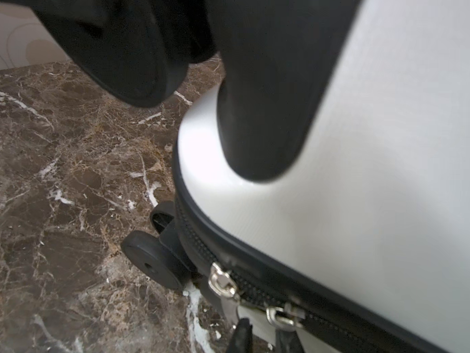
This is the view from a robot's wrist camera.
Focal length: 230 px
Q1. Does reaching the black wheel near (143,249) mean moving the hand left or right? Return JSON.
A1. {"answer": "left"}

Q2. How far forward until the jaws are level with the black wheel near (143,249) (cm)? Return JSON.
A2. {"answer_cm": 7.2}

